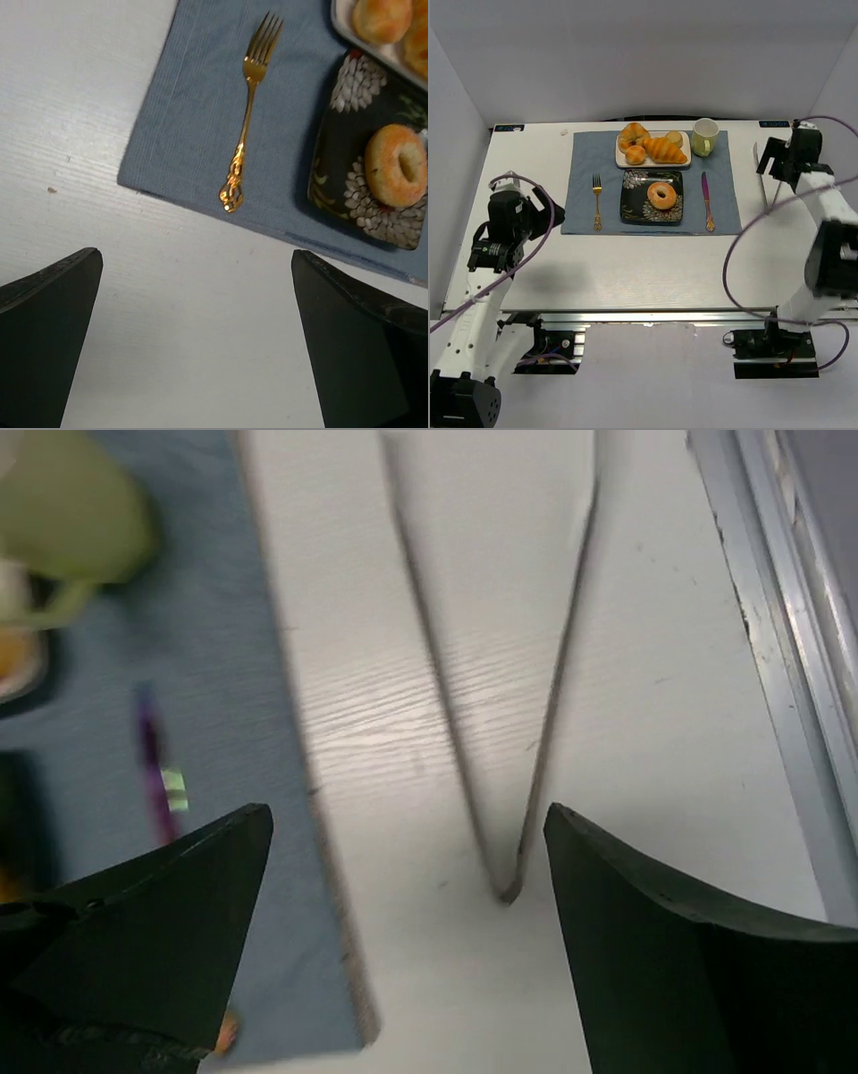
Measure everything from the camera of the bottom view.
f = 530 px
Input: Pick the nearer of pixel <666, 868> and pixel <385, 582>.
(1) pixel <385, 582>
(2) pixel <666, 868>
Output: 2
Input: Pick the nearer of pixel <699, 939> and pixel <249, 1001>.
(1) pixel <249, 1001>
(2) pixel <699, 939>
Output: 2
Input: Pick the nearer of pixel <64, 928> and the similar grey metal strip at pixel <771, 630>.
(1) pixel <64, 928>
(2) the similar grey metal strip at pixel <771, 630>
Output: 1
Input: Tell me the distance from the viewpoint to pixel <581, 707>.
(1) 0.581 m
(2) 0.126 m
(3) 0.270 m
(4) 1.249 m
Output: 3
Input: Give the depth of pixel <167, 806> relative to the camera.
(1) 0.420 m
(2) 0.296 m
Output: 2
Input: How far from pixel <699, 939> is the similar grey metal strip at pixel <771, 630>?
(1) 0.115 m
(2) 0.541 m
(3) 1.176 m
(4) 0.249 m
Output: 4
Input: Estimate how far pixel <167, 806> lies from pixel <666, 868> in the physical scene.
(1) 0.182 m
(2) 0.276 m
Output: 2
